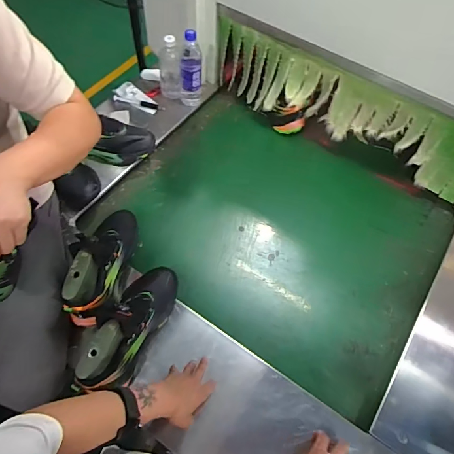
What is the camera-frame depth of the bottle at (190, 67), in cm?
103.1
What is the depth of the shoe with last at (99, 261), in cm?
77.0
